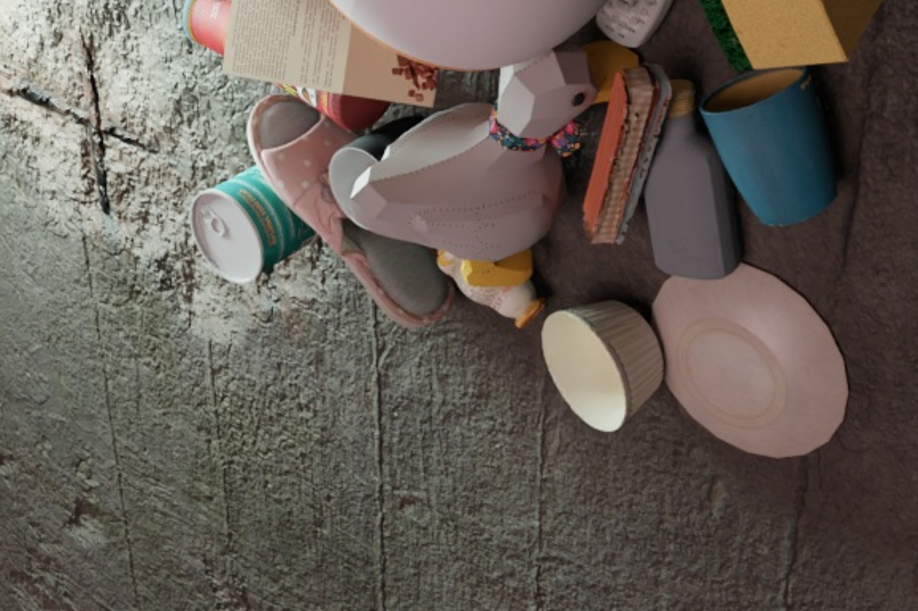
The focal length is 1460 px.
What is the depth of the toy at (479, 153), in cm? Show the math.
Edges: (341, 212), (637, 61)
Physical span ~ 27.9 cm
Span in pixels = sqrt((637 - 341)**2 + (212 - 61)**2) = 332 px
Depth = focal length * physical span / span in pixels = 1460 * 27.9 / 332 = 122.7 cm
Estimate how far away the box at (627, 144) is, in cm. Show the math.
Edges: (648, 65), (604, 244)
Physical span ~ 14.8 cm
Span in pixels = sqrt((648 - 604)**2 + (244 - 65)**2) = 184 px
Depth = focal length * physical span / span in pixels = 1460 * 14.8 / 184 = 117.4 cm
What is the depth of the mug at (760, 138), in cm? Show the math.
Edges: (747, 72), (806, 221)
Physical span ~ 12.1 cm
Span in pixels = sqrt((806 - 747)**2 + (221 - 72)**2) = 160 px
Depth = focal length * physical span / span in pixels = 1460 * 12.1 / 160 = 110.4 cm
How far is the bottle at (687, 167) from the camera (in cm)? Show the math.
Edges: (672, 78), (703, 280)
Physical span ~ 16.5 cm
Span in pixels = sqrt((703 - 672)**2 + (280 - 78)**2) = 204 px
Depth = focal length * physical span / span in pixels = 1460 * 16.5 / 204 = 118.1 cm
